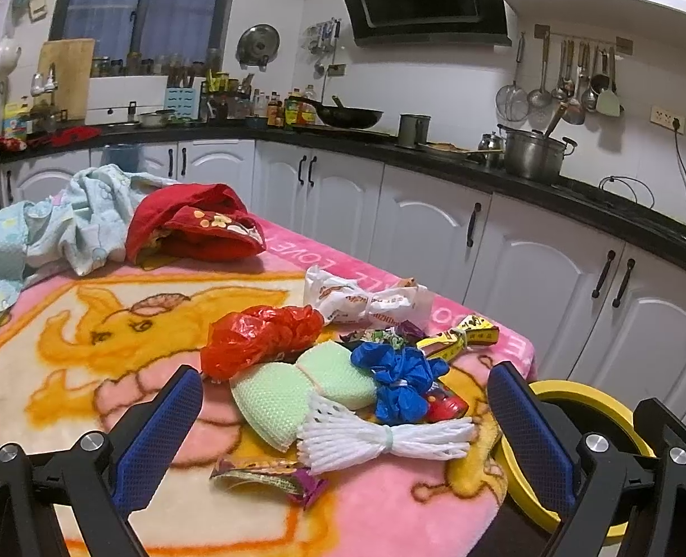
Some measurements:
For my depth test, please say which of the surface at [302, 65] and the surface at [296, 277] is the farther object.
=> the surface at [302, 65]
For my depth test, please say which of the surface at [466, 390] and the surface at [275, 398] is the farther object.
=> the surface at [466, 390]
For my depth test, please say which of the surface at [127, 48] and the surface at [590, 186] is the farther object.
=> the surface at [127, 48]
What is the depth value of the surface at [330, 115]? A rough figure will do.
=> Depth: 1402 millimetres.
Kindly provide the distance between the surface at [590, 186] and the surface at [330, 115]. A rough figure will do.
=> My estimate is 1119 millimetres.
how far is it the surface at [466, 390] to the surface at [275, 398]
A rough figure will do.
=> approx 203 millimetres
